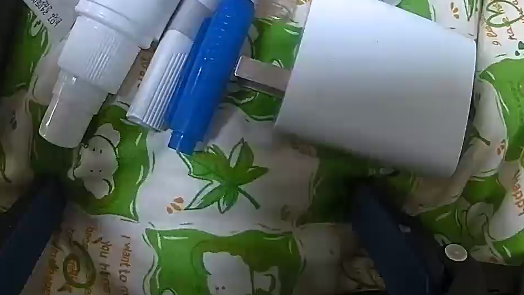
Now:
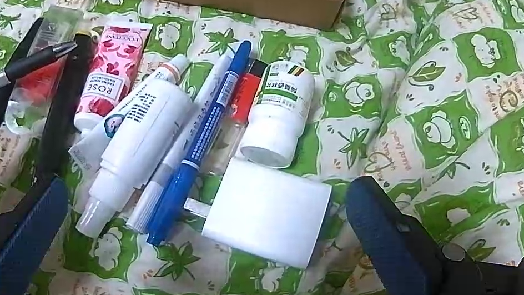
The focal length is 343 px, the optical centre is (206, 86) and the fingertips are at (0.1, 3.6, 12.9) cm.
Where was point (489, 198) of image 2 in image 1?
out of view
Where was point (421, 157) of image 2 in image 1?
out of view
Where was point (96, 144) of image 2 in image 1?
out of view
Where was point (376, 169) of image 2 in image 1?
[504, 22]
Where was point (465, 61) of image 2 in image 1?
out of view
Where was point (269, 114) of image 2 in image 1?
out of view
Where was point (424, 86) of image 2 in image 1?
out of view
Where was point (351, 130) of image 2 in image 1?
out of view
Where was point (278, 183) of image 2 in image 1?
[401, 22]
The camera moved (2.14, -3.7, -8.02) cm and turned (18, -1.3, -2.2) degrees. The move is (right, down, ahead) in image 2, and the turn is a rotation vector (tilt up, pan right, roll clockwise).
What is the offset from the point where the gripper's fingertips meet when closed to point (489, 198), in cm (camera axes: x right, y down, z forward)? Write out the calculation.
In image 1: out of view, so can't triangulate
Depth by eye ≈ 11.6 cm
Right of the camera ≈ 13.7 cm
Down from the camera ≈ 5.4 cm
Offset = (right, down, depth) - fingertips = (13.7, 5.4, 11.6) - (0.1, 3.6, 12.9) = (13.6, 1.8, -1.3) cm
Would the fingertips close on that exact spot? no
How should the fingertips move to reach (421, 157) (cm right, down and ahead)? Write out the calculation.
In image 1: out of view, so can't triangulate
Depth by eye ≈ 16.0 cm
Right of the camera ≈ 11.9 cm
Down from the camera ≈ 3.9 cm
Offset = (right, down, depth) - fingertips = (11.9, 3.9, 16.0) - (0.1, 3.6, 12.9) = (11.8, 0.3, 3.1) cm
Would the fingertips close on that exact spot? no
